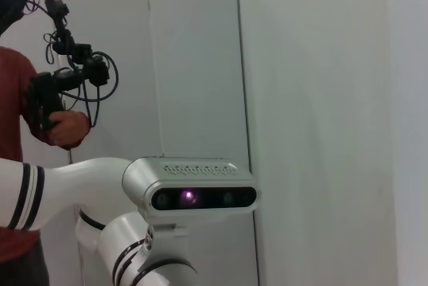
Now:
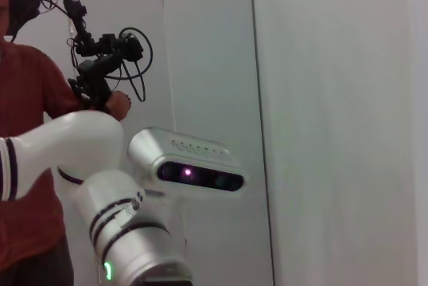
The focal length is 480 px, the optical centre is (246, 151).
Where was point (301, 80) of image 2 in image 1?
[286, 85]
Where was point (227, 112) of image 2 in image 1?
[213, 116]
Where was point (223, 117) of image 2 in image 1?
[208, 120]
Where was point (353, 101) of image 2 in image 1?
[337, 106]
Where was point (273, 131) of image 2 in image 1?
[258, 135]
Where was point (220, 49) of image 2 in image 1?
[206, 53]
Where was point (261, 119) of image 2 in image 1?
[246, 122]
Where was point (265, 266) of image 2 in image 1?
[250, 269]
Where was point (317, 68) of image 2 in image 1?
[301, 73]
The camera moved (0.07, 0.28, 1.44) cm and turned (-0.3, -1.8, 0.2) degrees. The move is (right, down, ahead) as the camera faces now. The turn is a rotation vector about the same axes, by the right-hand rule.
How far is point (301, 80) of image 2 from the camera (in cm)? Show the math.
Same point in image 1: (286, 85)
Lens distortion: small
With the camera's turn undone = (286, 85) rotated by (0.3, 1.8, -0.2) degrees = (301, 82)
Parallax in y = 82 - 80 = 2 px, too small to triangulate
Depth ≈ 172.7 cm
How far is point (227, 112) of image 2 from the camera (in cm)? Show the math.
Same point in image 1: (213, 116)
Lens distortion: small
With the camera's turn undone = (213, 116) rotated by (0.3, 1.8, -0.2) degrees = (228, 114)
Parallax in y = 114 - 112 = 2 px, too small to triangulate
Depth ≈ 229.6 cm
